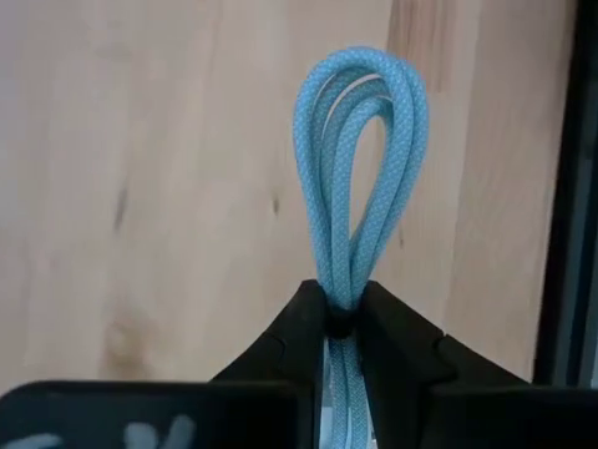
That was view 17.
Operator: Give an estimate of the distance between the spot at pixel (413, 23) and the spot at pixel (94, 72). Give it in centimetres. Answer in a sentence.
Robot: The spot at pixel (94, 72) lies at a distance from the spot at pixel (413, 23) of about 18.0 cm.
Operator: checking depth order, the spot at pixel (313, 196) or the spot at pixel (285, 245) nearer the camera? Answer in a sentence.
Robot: Between the spot at pixel (313, 196) and the spot at pixel (285, 245), the one more in the foreground is the spot at pixel (313, 196).
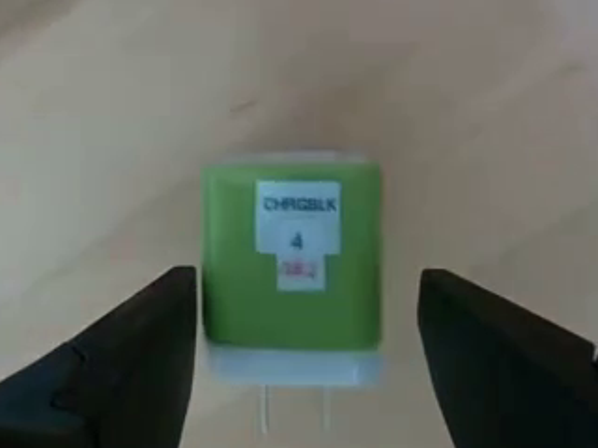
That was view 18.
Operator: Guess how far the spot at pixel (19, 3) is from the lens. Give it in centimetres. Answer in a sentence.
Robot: The depth at the spot at pixel (19, 3) is 12.3 cm.
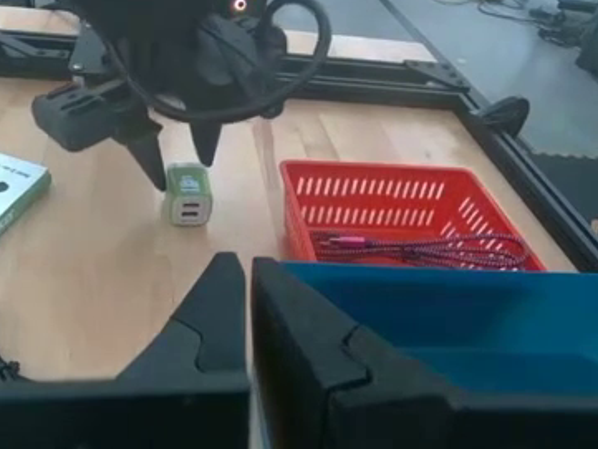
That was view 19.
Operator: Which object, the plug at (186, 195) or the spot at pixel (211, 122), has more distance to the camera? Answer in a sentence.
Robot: Of the plug at (186, 195) and the spot at pixel (211, 122), the one farther from the camera is the plug at (186, 195).
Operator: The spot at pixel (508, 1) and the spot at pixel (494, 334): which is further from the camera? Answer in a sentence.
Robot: Checking the spot at pixel (508, 1) against the spot at pixel (494, 334), the farther from the camera turns out to be the spot at pixel (508, 1).
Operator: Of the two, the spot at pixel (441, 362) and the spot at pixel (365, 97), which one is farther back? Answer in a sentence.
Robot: Looking at the spot at pixel (441, 362) and the spot at pixel (365, 97), the one further back is the spot at pixel (365, 97).
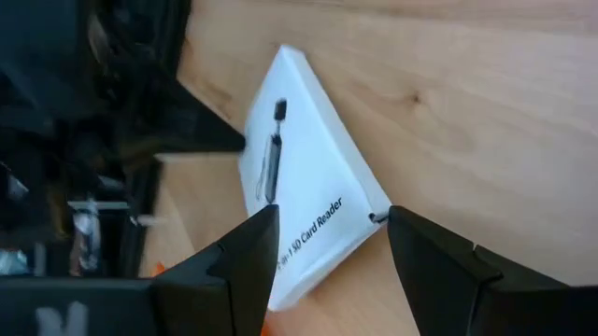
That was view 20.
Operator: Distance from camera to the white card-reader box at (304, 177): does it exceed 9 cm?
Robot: yes
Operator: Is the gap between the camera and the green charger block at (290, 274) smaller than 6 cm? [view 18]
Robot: no
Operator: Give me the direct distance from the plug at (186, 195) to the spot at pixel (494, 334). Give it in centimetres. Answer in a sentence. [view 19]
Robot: Going straight from the plug at (186, 195) to the spot at pixel (494, 334) covers 22.6 cm.
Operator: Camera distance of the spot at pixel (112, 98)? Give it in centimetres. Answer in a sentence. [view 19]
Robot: The spot at pixel (112, 98) sits 32.0 cm from the camera.
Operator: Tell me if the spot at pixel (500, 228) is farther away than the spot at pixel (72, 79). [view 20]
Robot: no
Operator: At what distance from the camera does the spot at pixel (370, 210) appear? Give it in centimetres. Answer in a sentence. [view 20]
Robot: The distance from the camera to the spot at pixel (370, 210) is 10.0 cm.
